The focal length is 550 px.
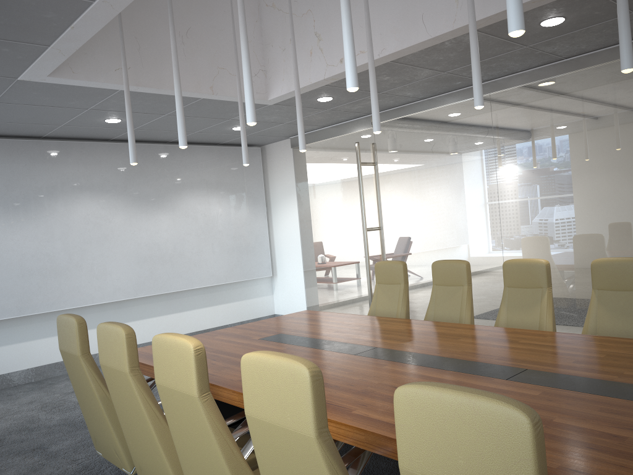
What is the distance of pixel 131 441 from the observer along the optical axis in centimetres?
348

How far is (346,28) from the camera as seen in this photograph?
10.2 feet

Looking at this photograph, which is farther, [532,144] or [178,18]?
[532,144]

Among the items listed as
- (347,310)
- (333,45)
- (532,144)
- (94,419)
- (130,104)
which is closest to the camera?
(94,419)

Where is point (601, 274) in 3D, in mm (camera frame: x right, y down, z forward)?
(2320, 299, 4459)

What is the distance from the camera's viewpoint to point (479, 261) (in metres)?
7.30

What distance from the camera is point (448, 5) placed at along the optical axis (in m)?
4.86

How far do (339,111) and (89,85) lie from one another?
11.9 feet

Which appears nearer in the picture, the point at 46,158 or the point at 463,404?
the point at 463,404

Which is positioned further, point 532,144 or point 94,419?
point 532,144

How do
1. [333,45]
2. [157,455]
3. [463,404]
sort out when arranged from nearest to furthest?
1. [463,404]
2. [157,455]
3. [333,45]

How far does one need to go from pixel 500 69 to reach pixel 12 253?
6.82m

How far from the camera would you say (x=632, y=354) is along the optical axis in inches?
135

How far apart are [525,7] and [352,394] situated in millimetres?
3411

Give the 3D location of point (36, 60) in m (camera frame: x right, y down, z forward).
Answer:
(-2.40, -1.52, 4.70)

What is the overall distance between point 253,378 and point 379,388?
126 centimetres

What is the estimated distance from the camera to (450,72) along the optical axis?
6.37m

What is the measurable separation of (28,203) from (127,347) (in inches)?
222

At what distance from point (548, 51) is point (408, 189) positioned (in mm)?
2795

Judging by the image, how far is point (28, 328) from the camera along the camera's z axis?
25.8 ft

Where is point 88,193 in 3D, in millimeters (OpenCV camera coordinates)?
(-3450, -669, 8303)

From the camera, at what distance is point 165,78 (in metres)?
5.96

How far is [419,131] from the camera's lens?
25.7 feet
